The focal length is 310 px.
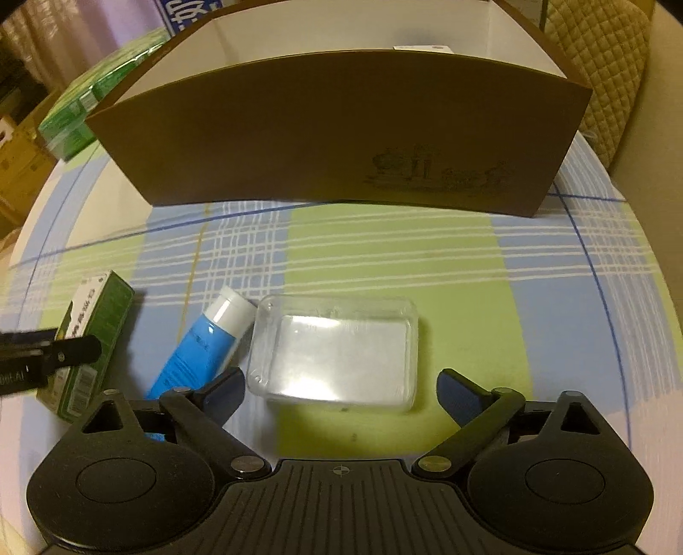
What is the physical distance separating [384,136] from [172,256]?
0.19 metres

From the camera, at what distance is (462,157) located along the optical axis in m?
0.17

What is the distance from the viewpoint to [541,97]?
117 millimetres

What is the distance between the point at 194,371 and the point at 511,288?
0.669ft

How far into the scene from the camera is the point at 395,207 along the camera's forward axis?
22.7cm

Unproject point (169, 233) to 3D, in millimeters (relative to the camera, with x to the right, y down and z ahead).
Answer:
(-150, -55, 249)

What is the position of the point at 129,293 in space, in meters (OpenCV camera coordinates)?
(-0.164, -0.002, 0.212)

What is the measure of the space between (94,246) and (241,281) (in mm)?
202

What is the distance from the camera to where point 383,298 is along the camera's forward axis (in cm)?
19.7

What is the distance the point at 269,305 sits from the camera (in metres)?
0.19

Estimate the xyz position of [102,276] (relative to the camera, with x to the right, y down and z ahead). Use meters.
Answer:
(-0.178, -0.014, 0.191)

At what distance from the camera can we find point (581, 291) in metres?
0.18

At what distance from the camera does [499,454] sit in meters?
0.06

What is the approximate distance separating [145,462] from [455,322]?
173 mm

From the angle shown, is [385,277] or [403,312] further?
[385,277]

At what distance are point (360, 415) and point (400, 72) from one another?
0.18m

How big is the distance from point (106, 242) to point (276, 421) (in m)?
0.26

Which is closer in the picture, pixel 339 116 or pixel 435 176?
pixel 339 116

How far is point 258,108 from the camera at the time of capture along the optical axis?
6.33 inches

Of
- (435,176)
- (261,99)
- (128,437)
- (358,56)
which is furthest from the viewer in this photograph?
(435,176)

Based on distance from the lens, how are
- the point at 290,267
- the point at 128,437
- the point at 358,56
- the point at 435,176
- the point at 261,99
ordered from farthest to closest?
1. the point at 290,267
2. the point at 435,176
3. the point at 261,99
4. the point at 358,56
5. the point at 128,437

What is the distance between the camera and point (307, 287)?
0.683ft

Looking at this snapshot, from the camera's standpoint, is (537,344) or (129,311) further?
(129,311)
